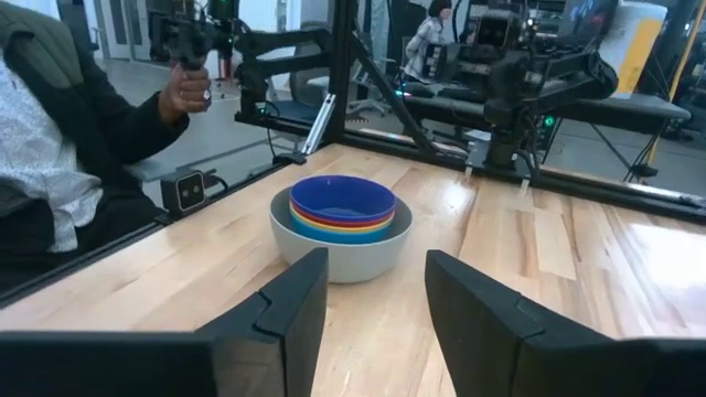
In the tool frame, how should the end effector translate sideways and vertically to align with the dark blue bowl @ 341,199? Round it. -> 2 centimetres to the left, 10 centimetres down.
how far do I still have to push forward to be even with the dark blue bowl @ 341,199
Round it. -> 32 centimetres.
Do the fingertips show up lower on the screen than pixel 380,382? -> No.
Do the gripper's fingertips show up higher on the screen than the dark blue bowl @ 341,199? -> No.
